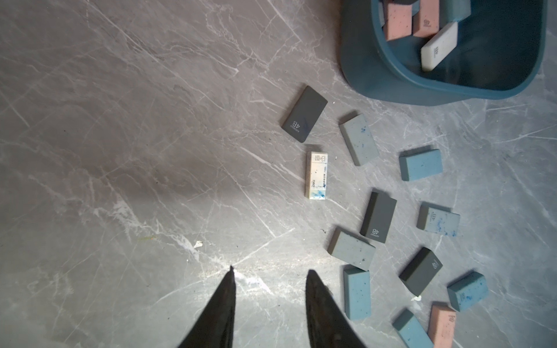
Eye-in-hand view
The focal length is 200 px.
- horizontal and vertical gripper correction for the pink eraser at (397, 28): Right 12.5 cm, up 11.9 cm.
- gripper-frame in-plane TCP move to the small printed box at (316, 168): Right 4.1 cm, up 0.7 cm.
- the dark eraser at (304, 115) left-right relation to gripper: Right.
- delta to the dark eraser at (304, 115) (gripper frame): Right 3.0 cm, up 4.9 cm, forward 12.3 cm.
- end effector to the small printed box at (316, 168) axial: 10.2 cm.
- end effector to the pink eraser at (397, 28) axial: 17.0 cm.
